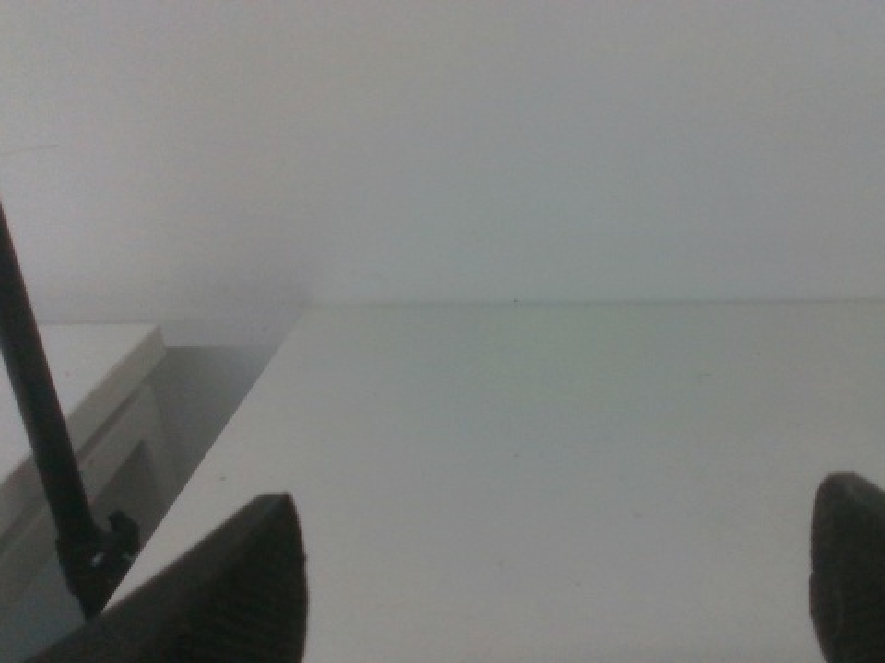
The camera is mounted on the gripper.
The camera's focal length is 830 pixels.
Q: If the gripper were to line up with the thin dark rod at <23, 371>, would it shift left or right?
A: Left.
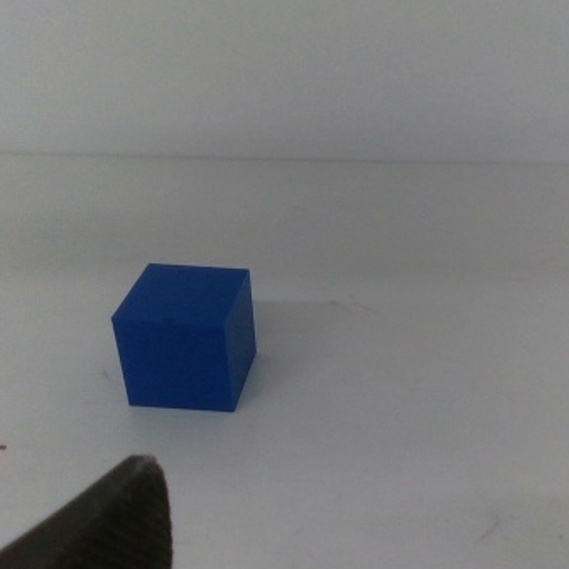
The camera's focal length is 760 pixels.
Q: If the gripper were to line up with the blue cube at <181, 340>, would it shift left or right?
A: Left.
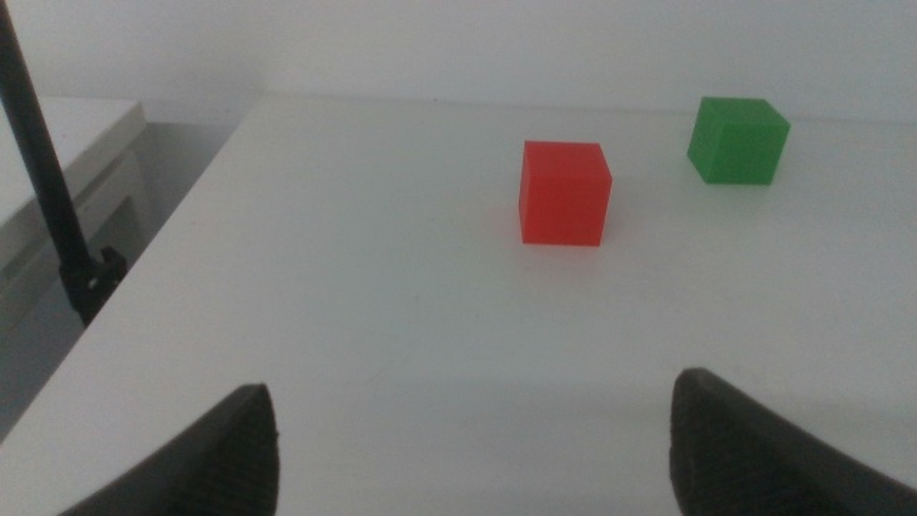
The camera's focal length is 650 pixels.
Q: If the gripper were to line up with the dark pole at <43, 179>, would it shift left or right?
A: Left.
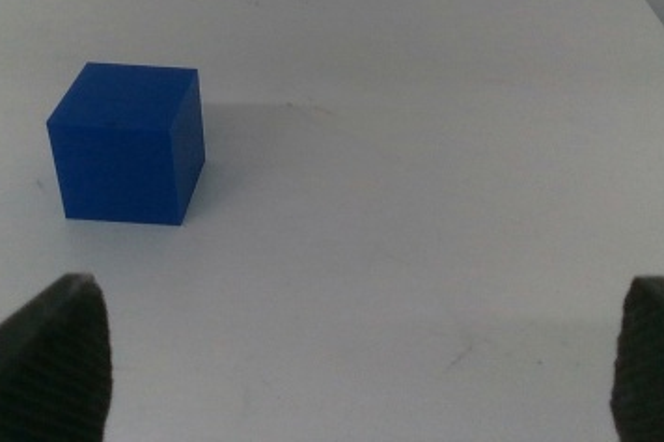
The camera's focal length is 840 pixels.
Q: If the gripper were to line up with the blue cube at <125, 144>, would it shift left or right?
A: Left.
